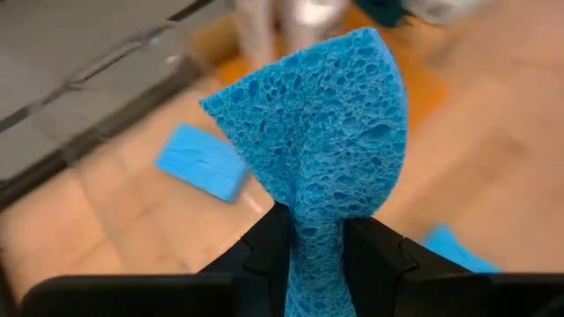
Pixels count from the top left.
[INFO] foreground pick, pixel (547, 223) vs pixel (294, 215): pixel (294, 215)
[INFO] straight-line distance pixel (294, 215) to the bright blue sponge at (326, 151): 2.4cm
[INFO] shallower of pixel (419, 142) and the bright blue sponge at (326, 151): the bright blue sponge at (326, 151)
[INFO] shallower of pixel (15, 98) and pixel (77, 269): pixel (77, 269)
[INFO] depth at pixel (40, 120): 38.6cm
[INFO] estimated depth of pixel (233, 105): 9.1cm
